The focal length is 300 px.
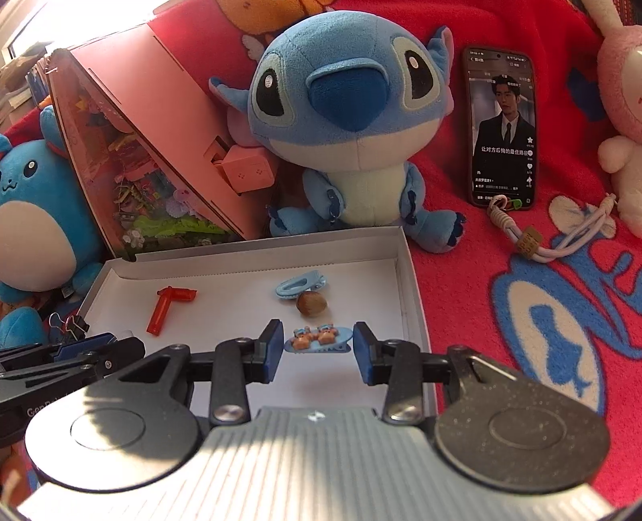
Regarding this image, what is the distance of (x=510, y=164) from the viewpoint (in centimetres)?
24.1

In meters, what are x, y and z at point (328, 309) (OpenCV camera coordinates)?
(0.008, 0.039, 0.216)

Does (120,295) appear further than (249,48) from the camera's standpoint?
Yes

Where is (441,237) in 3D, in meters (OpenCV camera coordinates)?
(0.096, -0.014, 0.218)

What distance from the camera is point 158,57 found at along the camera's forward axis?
194mm

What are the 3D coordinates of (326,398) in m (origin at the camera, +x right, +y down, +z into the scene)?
(0.006, 0.089, 0.172)

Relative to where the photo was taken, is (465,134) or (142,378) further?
(465,134)

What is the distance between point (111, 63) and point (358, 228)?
234 mm

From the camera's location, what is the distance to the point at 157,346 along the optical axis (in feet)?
0.717

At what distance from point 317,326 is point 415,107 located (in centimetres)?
16.3

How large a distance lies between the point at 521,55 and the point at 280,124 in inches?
9.91

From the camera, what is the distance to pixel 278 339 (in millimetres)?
116

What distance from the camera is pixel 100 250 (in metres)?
0.277

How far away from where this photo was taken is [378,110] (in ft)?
0.521

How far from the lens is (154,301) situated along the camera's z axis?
252 mm

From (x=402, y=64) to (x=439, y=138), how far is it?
0.131 metres

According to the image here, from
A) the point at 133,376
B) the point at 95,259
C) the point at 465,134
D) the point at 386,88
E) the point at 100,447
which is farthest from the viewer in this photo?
the point at 95,259

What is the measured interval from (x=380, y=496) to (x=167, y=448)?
3.9 cm

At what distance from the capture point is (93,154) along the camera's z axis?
0.643 ft

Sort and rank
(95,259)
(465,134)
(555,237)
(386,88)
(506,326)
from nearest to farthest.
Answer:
1. (386,88)
2. (506,326)
3. (555,237)
4. (465,134)
5. (95,259)

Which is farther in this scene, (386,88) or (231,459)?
(386,88)

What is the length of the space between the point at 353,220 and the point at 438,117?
0.100m

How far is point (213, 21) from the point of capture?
0.684 feet
